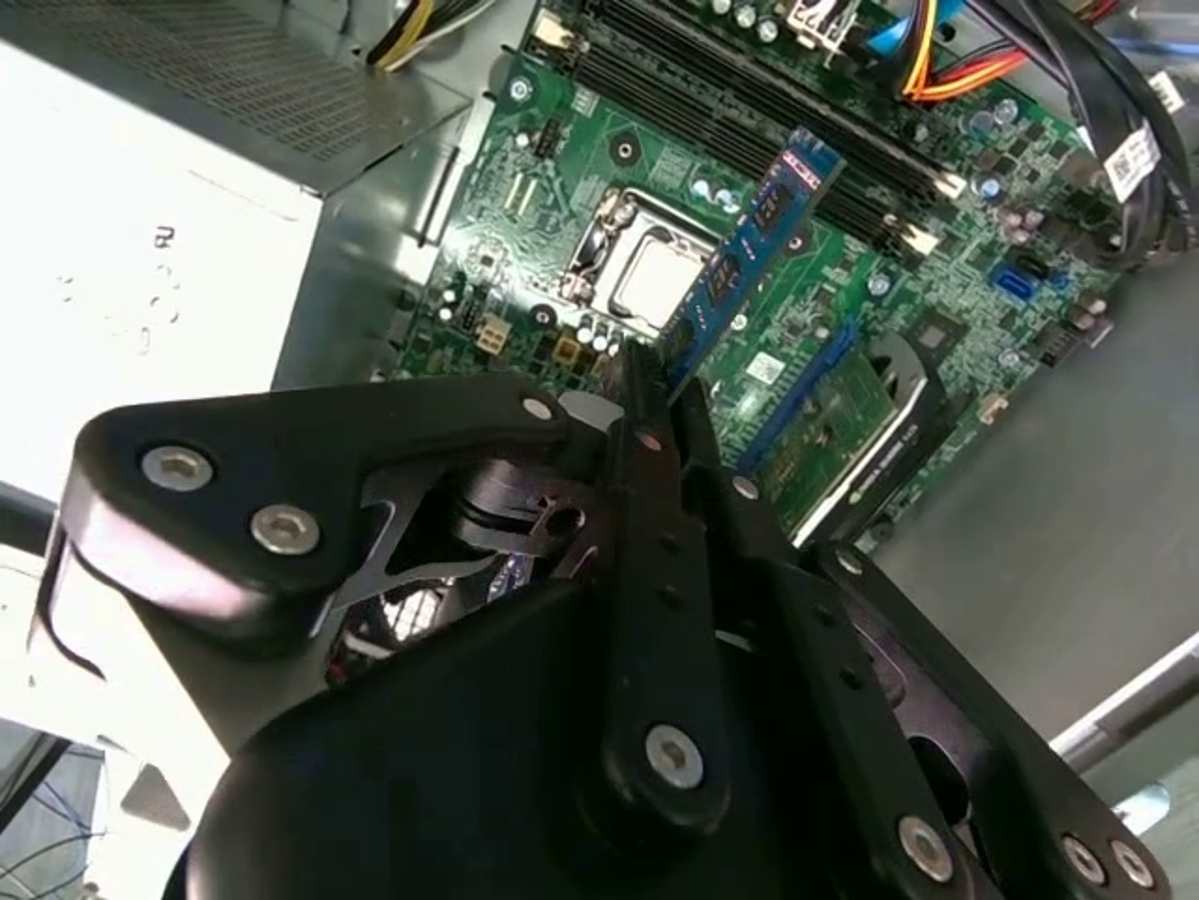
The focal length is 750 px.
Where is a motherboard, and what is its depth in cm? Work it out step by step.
Pixel: (943, 276)
Edge pixels: (487, 132), (1055, 365)
Apparent size = √((1055 - 487)² + (365 - 132)²) = 614 px
Real size ≈ 24.3 cm
Depth = focal length · real size / apparent size = 750 · 24.3 / 614 = 29.7 cm
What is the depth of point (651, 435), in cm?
12.9
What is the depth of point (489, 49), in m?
0.27
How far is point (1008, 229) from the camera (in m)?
0.28
